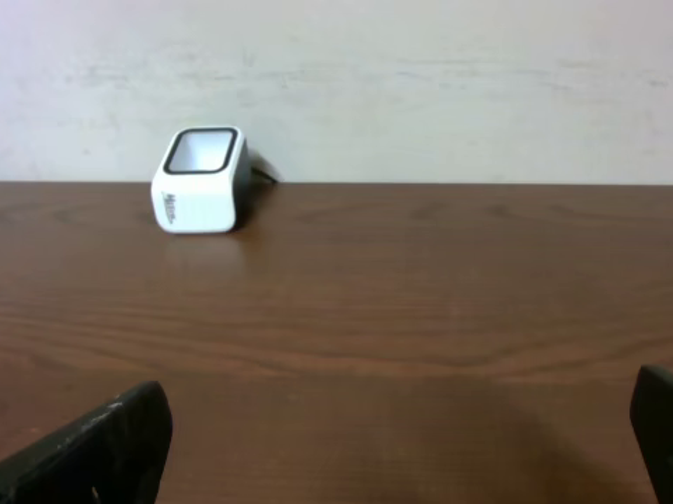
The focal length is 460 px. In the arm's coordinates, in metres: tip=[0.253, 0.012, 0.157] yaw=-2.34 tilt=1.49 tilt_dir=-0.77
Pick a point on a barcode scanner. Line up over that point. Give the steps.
Barcode scanner: pixel (201, 178)
Going straight down, the gripper lands: below the picture
Error right in the picture: about -0.204 m
Error up in the picture: about 0.388 m
Picture right, in the arm's axes = (cos(yaw), sin(yaw)) = (cos(-2.34), sin(-2.34)) = (-0.696, -0.718)
Picture up, in the arm's axes = (-sin(yaw), cos(yaw)) = (0.718, -0.696)
Move = error right * picture right + error up * picture up = -0.204 * (-0.696, -0.718) + 0.388 * (0.718, -0.696) = (0.421, -0.124) m
Target = tip + move = (0.253, 0.012) + (0.421, -0.124) = (0.674, -0.112) m
Distance to move = sqrt(0.421^2 + (-0.124)^2) = 0.439 m
Lined up before moving (within 0.02 m)? 0.439 >= 0.02, so no
